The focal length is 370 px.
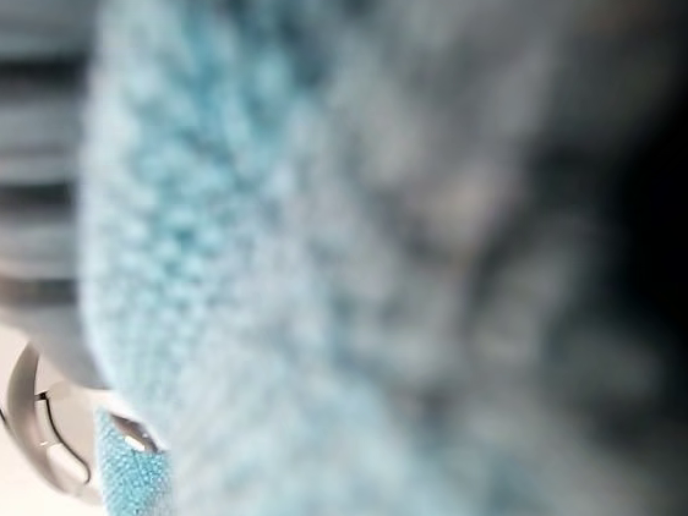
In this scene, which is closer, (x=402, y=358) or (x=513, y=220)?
(x=402, y=358)

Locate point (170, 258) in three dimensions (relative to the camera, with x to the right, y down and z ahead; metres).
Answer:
(-0.021, 0.000, 0.045)

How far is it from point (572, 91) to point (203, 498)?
2.78 inches

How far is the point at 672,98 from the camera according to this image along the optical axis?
0.050 metres

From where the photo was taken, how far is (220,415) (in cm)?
4.2

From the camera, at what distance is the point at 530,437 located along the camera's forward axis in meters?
0.070

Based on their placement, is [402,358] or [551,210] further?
[551,210]

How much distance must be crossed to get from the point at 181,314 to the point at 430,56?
1.59 inches

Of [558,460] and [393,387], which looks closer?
[393,387]

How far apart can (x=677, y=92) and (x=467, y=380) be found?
4.7cm

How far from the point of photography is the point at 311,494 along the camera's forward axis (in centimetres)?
3.4

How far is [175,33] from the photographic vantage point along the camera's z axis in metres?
0.042

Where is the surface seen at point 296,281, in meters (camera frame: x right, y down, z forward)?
(-0.005, 0.003, 0.039)

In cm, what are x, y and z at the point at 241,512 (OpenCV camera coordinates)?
(-1.1, 2.7, 3.7)

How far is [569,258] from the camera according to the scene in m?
0.055

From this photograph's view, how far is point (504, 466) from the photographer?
0.220 feet

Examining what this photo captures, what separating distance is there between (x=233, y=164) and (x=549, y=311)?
0.156 feet

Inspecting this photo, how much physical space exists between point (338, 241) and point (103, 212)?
3.3 cm

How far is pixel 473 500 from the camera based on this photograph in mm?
54

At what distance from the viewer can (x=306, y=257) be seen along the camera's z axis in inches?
1.55
